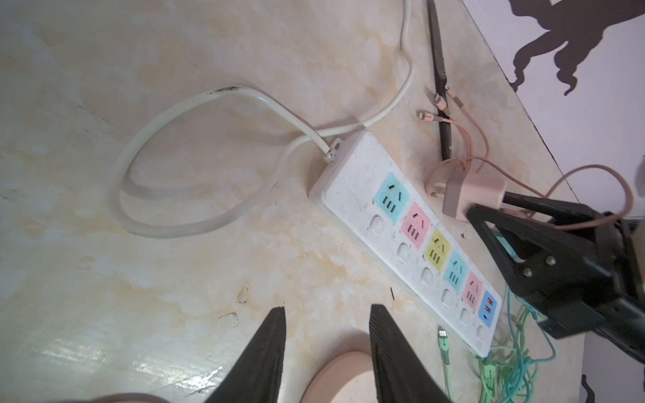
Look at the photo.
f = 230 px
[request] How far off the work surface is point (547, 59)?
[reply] Roughly 3.9 cm.
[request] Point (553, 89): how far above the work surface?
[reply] Roughly 2.9 cm.
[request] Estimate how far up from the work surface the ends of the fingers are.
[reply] Roughly 10.0 cm.
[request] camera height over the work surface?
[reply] Roughly 18.5 cm.
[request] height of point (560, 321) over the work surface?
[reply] Roughly 11.9 cm.
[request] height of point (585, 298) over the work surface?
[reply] Roughly 13.3 cm.
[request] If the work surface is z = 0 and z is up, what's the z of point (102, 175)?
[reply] Roughly 0.0 cm.
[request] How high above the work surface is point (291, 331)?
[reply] Roughly 0.0 cm.
